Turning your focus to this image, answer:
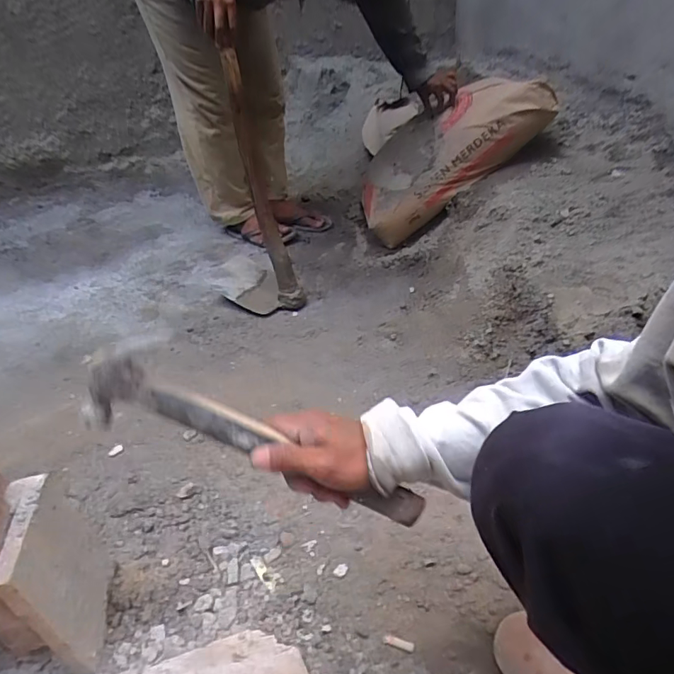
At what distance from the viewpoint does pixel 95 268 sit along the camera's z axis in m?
1.508

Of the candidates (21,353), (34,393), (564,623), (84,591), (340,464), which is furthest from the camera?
(21,353)

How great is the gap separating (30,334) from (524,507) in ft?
4.354

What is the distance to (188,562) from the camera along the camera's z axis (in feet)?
2.230

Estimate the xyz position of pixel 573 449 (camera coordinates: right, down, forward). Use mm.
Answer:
(133, 63, 272)

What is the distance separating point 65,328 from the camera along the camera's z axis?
4.125 ft

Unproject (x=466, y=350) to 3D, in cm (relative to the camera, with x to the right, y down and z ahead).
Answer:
(26.2, 2.8, 98.1)

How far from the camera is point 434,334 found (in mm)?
1014

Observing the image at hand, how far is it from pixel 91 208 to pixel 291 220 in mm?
862

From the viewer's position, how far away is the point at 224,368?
106.2 cm

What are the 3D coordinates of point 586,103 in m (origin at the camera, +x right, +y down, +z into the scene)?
(0.733, -0.684, 1.437)

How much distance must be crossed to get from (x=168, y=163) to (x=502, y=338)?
1.655 meters

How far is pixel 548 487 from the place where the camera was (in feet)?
0.874

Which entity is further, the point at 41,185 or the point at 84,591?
the point at 41,185

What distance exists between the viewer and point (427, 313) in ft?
3.643

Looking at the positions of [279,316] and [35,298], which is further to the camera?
[35,298]

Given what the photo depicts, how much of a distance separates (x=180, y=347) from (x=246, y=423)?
74.4 centimetres

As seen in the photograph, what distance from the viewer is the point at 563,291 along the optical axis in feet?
3.244

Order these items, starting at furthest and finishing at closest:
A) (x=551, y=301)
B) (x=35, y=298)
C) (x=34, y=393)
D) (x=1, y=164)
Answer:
(x=1, y=164)
(x=35, y=298)
(x=34, y=393)
(x=551, y=301)

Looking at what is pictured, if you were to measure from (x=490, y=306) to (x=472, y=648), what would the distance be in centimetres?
63.1

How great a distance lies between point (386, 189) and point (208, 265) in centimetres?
56.6

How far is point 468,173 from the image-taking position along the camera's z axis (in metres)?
1.303

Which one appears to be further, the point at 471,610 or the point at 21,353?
the point at 21,353
